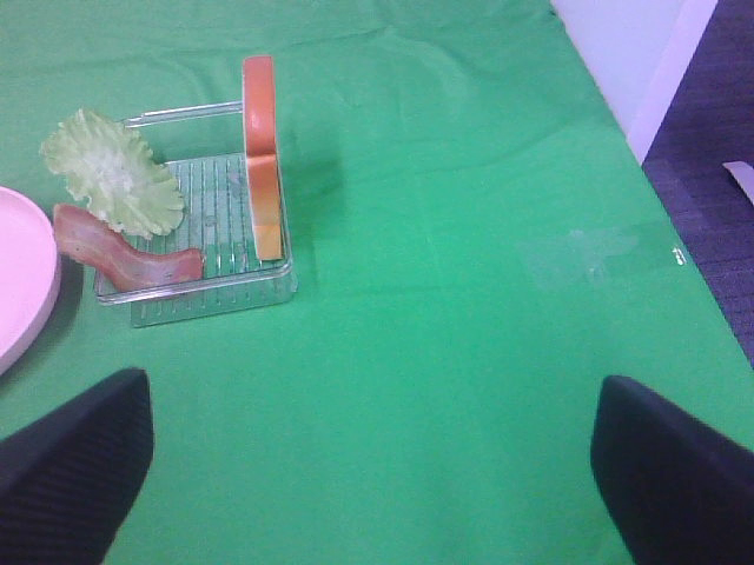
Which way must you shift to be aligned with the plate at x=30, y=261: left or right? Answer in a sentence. With respect to the fingers, the plate at x=30, y=261 is located on the left.
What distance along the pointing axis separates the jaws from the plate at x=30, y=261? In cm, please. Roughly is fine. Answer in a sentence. Along the tool axis, the plate at x=30, y=261 sits beyond the tool tip by 32 cm.
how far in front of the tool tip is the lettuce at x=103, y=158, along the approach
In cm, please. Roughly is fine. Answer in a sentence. Along the tool axis, the lettuce at x=103, y=158 sits beyond the tool tip by 36 cm.
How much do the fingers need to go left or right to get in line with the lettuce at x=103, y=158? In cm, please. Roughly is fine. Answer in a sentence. The left/right gap between the gripper fingers and the lettuce at x=103, y=158 measures 20 cm to the left.
